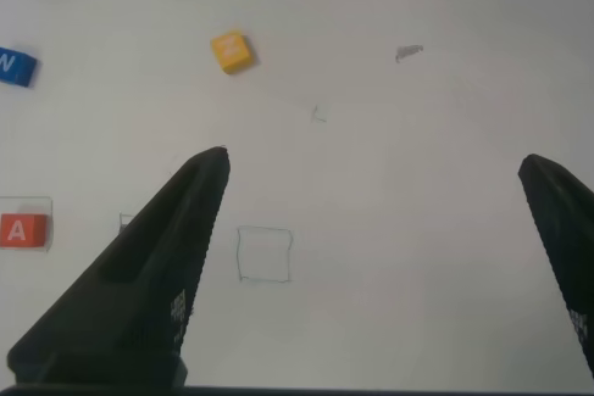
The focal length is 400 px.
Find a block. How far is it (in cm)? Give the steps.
Pixel: (11, 65)
Edges: (6, 82), (16, 51)
Size in the image = √((16 - 6)² + (82 - 51)²) = 33 px
Physical size ≈ 3.0 cm
Depth = focal length × physical size / size in the image = 400 × 3.0 / 33 = 36.4 cm
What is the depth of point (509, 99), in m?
0.38
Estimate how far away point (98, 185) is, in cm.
36.7
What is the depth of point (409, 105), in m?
0.38
